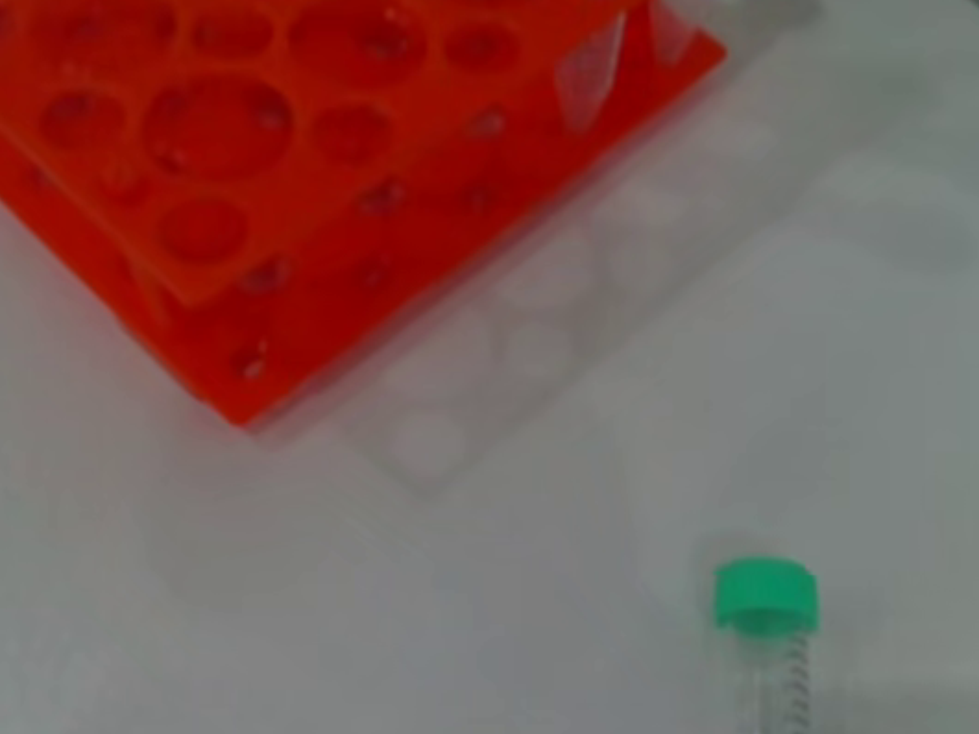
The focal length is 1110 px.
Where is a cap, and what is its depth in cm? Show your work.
Location: (765, 594)
Opposite edges: (713, 598), (819, 598)
Size in pixels = 819 - 713 = 106 px
Actual size ≈ 2.4 cm
Depth = focal length * actual size / size in pixels = 1110 * 2.4 / 106 = 25.1 cm
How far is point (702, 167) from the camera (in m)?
0.331
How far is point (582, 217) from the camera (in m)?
0.318
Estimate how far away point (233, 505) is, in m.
0.266
